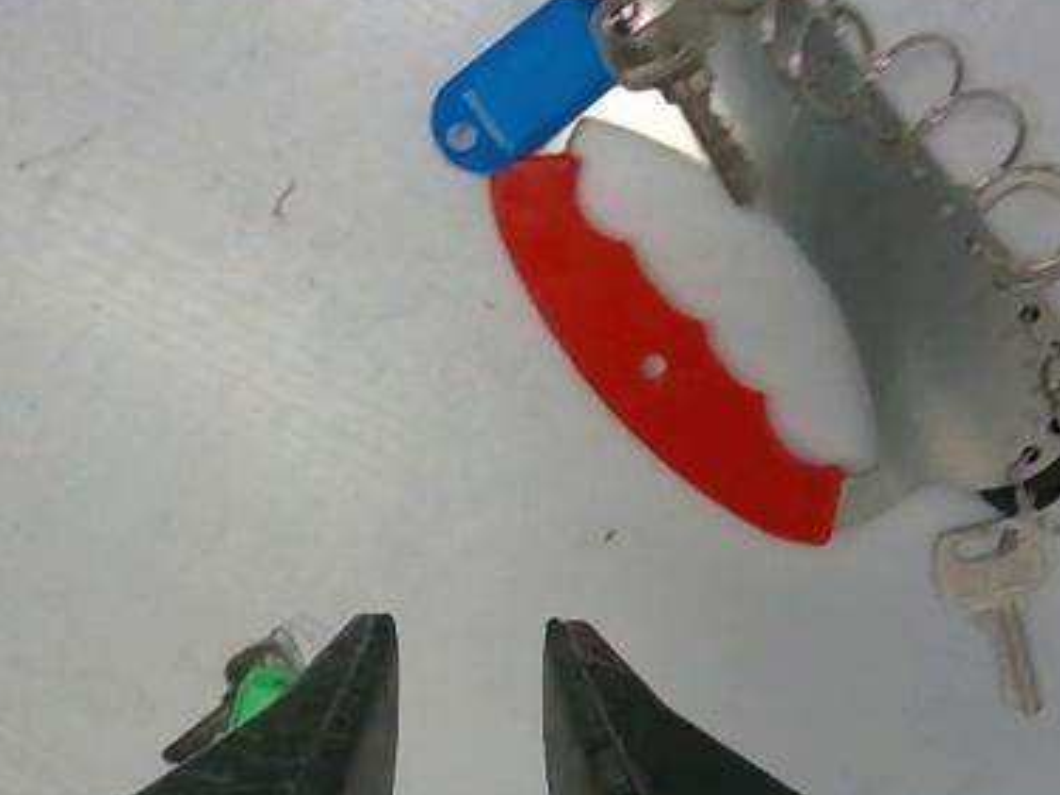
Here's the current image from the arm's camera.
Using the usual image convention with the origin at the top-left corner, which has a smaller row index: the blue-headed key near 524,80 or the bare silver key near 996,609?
The blue-headed key
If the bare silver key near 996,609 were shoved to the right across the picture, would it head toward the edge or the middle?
The edge
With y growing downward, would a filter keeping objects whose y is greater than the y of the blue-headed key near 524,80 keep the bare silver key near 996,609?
Yes
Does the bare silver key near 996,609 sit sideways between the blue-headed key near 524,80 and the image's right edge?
Yes
